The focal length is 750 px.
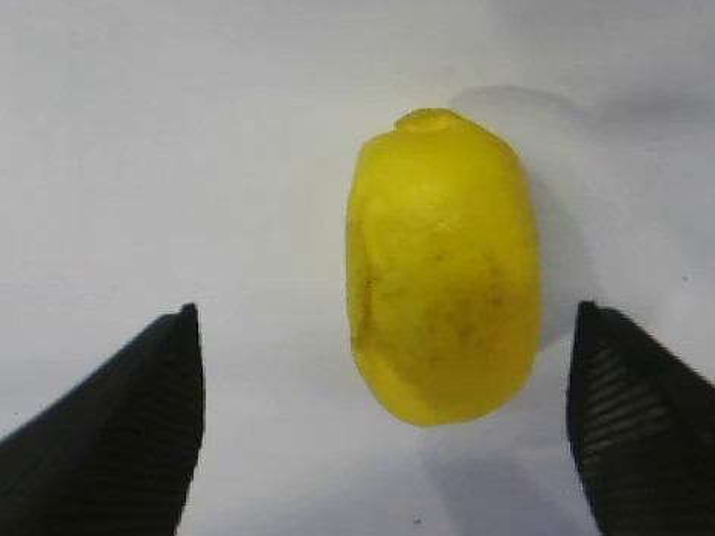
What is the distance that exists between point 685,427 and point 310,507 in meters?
0.146

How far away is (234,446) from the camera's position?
208mm

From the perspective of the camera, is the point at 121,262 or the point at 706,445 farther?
the point at 121,262

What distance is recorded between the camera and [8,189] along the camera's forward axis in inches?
7.55

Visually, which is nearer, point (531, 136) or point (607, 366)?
point (607, 366)

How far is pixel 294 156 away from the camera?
0.596 feet

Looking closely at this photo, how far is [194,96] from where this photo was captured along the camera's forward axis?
17.9 centimetres

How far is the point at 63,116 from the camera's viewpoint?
18.4cm

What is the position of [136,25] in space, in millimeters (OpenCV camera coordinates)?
(-52, -57, 175)

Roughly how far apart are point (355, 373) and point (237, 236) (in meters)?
0.048

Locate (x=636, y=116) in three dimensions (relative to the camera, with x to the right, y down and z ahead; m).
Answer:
(0.066, -0.036, 0.173)

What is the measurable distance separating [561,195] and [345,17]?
0.221ft

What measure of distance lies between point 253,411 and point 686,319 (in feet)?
0.376

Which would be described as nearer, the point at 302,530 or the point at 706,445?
the point at 706,445

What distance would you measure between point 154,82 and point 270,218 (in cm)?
4.3

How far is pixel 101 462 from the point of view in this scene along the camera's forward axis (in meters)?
0.085

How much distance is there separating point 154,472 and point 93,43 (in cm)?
11.5

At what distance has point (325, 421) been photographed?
0.674 ft

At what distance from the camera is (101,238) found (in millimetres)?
192

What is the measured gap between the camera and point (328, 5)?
17.0 centimetres

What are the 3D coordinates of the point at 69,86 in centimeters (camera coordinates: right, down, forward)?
(-6.9, -4.4, 18.2)
